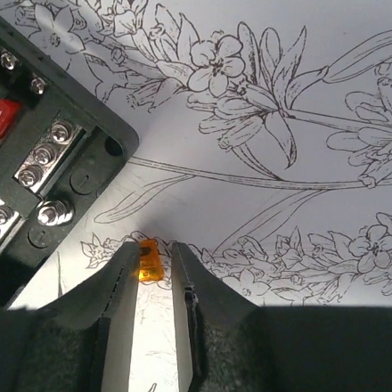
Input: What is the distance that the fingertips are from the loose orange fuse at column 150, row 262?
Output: My estimate: 7 mm.
